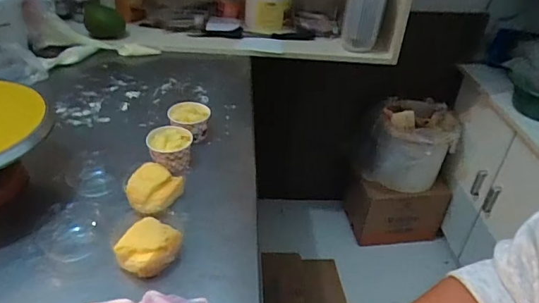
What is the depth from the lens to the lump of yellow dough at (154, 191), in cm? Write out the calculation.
Opposite edges: (125, 188), (184, 188)
True size across the view: about 9.6 cm
Size in the image = 184 - 125 = 59 px
Focal length: about 450 px
Distance from the camera = focal length * true size / size in the image = 450 * 9.6 / 59 = 73.2 cm
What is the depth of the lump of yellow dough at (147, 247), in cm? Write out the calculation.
Opposite edges: (168, 224), (127, 271)
True size across the view: about 8.9 cm
Size in the image = sqrt((168 - 127)^2 + (271 - 224)^2) = 62 px
Distance from the camera = focal length * true size / size in the image = 450 * 8.9 / 62 = 64.6 cm
